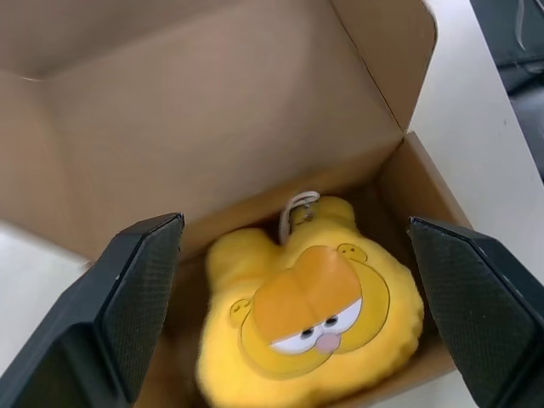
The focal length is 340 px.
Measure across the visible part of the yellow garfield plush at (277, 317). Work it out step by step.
Physical span: about 10.8 cm
Opposite edges: (201, 347), (406, 268)
Apparent span = sqrt((406 - 201)^2 + (347 - 268)^2) = 220 px
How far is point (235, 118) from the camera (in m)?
0.195
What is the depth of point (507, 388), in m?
0.064
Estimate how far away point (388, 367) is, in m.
0.149
